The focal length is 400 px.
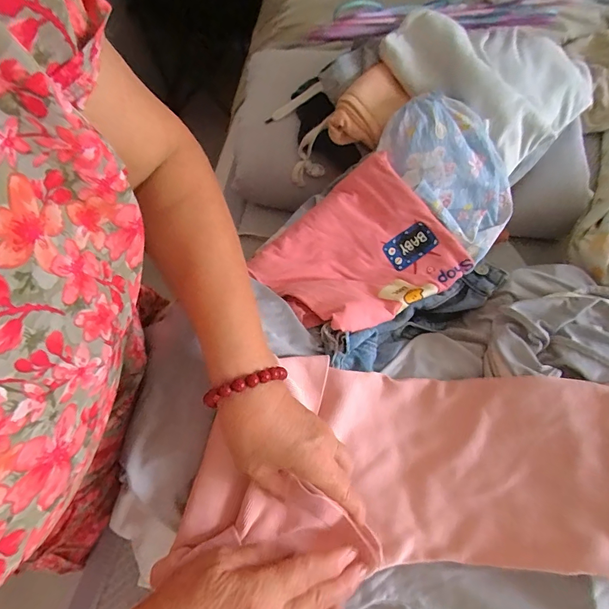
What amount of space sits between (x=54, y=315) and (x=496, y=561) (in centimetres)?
37.5

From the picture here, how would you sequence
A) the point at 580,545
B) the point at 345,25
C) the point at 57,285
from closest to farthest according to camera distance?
the point at 57,285 → the point at 580,545 → the point at 345,25

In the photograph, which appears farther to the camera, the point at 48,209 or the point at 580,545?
the point at 580,545

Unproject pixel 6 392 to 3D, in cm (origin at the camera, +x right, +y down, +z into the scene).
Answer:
(-13.6, 4.0, 18.2)

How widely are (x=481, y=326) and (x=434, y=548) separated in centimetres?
24.5

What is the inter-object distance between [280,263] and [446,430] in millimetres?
263

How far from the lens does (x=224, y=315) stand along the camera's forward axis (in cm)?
29.0

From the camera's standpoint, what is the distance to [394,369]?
1.370ft

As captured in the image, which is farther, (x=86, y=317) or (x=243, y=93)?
(x=243, y=93)

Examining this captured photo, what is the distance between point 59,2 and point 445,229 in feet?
1.338

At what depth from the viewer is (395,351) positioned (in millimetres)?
434

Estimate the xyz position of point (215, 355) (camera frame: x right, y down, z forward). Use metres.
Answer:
(-0.063, 0.036, 0.284)

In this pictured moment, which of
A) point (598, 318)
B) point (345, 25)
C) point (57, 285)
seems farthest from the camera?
point (345, 25)

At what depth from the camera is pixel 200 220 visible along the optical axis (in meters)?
0.298

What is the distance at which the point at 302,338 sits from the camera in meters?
0.412

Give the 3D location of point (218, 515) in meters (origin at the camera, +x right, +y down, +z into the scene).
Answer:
(-0.071, 0.175, 0.325)

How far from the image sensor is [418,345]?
1.448 feet

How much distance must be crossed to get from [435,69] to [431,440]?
0.441 m

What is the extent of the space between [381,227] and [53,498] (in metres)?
0.413

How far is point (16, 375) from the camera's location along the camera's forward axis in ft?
0.616

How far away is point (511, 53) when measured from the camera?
52.7 cm

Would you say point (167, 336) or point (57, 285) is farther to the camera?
point (167, 336)

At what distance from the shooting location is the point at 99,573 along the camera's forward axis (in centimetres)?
42.5
